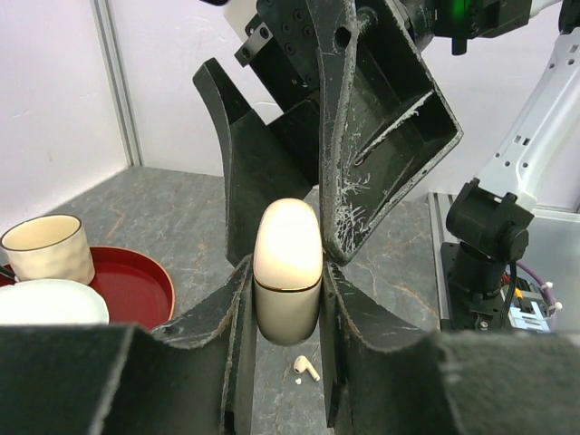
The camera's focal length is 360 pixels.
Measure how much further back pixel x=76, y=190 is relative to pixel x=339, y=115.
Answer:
25.0 in
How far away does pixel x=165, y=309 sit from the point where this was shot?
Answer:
17.7 in
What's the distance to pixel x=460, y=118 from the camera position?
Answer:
26.9 in
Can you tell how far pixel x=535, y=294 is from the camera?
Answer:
19.4 in
